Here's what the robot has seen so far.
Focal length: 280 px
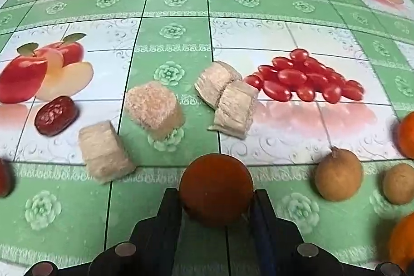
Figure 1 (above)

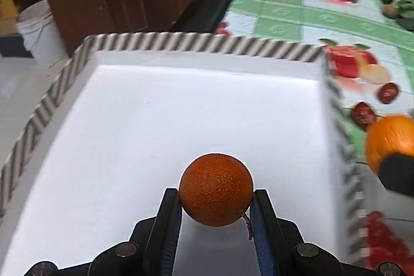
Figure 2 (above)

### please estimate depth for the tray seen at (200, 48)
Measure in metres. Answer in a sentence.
From the lens, the tray seen at (200, 48) is about 0.244 m away.

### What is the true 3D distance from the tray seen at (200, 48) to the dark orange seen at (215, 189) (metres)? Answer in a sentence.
The vector from the tray seen at (200, 48) to the dark orange seen at (215, 189) has a length of 0.169 m.

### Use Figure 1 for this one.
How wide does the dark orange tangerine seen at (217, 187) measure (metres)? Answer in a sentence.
The span of the dark orange tangerine seen at (217, 187) from edge to edge is 0.030 m.

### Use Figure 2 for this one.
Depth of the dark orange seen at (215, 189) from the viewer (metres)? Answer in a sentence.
The photo places the dark orange seen at (215, 189) at a depth of 0.106 m.

